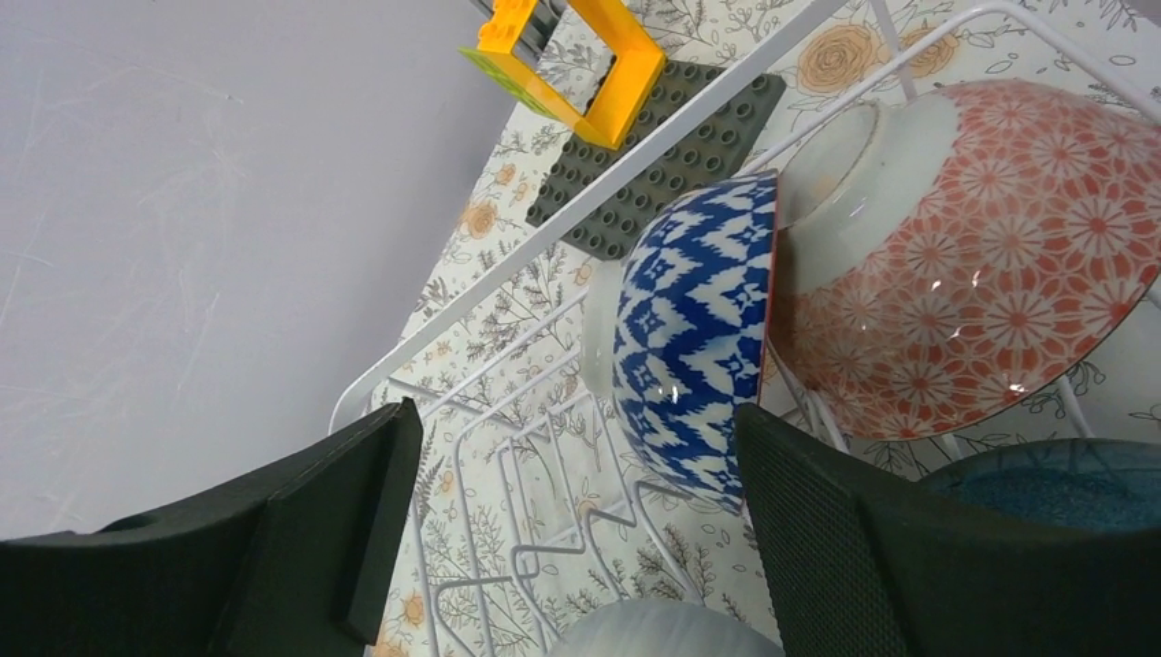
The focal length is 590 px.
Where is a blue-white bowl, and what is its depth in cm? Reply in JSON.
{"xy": [690, 341], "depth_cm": 15.8}
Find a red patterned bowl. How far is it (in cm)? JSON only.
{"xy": [987, 260], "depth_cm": 13.3}
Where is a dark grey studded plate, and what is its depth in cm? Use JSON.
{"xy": [697, 159], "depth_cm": 32.2}
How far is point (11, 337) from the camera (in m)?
0.350
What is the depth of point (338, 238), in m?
0.460
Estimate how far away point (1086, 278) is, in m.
0.129
